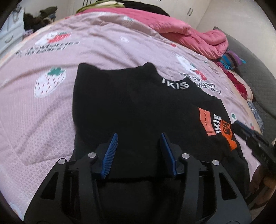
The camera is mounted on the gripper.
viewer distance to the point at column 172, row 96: 8.1 inches.
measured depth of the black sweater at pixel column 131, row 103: 6.1 inches.
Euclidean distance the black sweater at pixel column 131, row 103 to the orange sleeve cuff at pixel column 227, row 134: 9.6 inches.
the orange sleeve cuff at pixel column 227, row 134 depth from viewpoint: 7.3 inches.
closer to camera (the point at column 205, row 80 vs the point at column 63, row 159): The point at column 63, row 159.
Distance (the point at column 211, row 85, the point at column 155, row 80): 12.1 inches.
